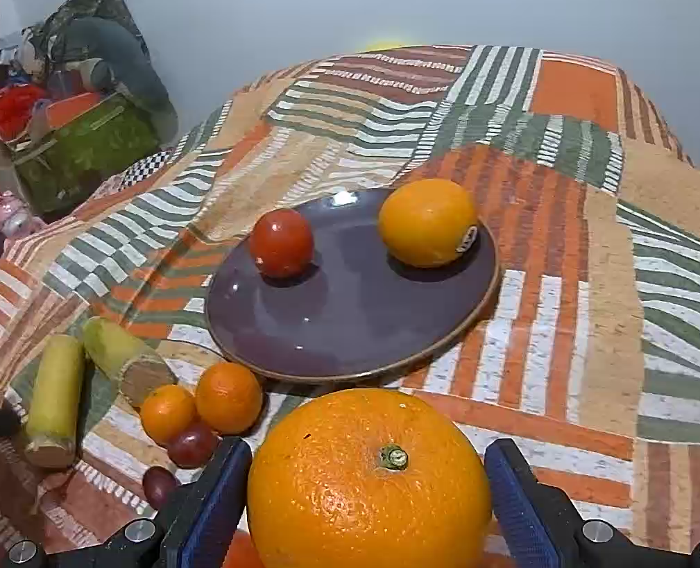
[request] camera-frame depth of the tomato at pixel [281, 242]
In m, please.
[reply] 0.279 m
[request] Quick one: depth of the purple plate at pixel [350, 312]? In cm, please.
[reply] 25.9 cm
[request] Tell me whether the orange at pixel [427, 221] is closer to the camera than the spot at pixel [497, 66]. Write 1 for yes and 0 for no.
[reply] 1
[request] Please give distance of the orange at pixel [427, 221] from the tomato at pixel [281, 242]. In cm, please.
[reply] 9.5 cm
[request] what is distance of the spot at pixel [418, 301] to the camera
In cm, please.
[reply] 25.2 cm
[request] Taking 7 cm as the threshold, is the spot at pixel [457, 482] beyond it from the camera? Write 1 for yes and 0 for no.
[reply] 1
